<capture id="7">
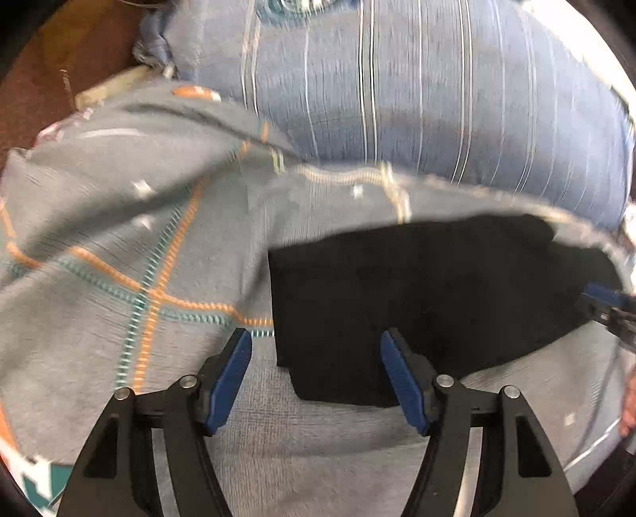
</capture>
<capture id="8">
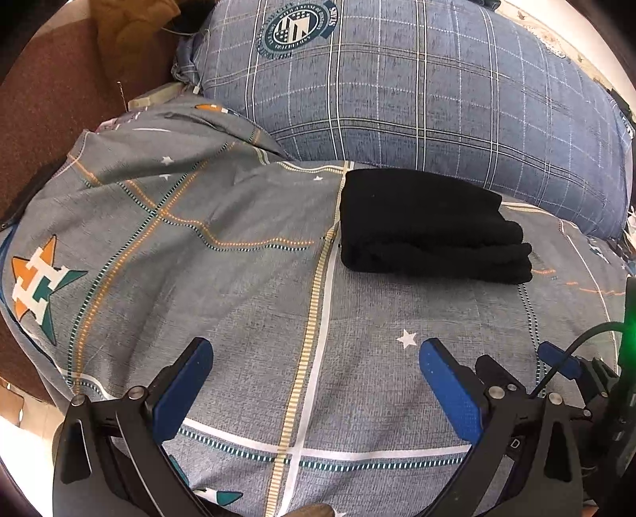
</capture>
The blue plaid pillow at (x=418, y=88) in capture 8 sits 31.8 centimetres from the camera.
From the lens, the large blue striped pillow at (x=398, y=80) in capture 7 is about 24.6 centimetres away.
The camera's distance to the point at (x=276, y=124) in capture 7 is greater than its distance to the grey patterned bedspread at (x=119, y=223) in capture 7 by 18.2 centimetres.
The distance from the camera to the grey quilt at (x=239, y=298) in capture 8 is 21.8 centimetres.
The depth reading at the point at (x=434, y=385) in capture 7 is 6.9 centimetres.
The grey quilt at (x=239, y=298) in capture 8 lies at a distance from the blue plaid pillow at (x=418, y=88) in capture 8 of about 43.8 centimetres.
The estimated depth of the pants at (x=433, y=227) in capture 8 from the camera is 19.3 centimetres.
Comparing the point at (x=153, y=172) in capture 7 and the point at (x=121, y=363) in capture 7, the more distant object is the point at (x=153, y=172) in capture 7.
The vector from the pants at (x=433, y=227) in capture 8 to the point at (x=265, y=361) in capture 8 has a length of 17.8 centimetres.
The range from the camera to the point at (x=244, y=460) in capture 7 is 11.5 centimetres.
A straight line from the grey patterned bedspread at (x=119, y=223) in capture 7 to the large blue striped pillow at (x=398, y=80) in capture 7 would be 35.0 centimetres long.
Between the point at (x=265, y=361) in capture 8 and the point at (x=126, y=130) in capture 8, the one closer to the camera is the point at (x=265, y=361) in capture 8.
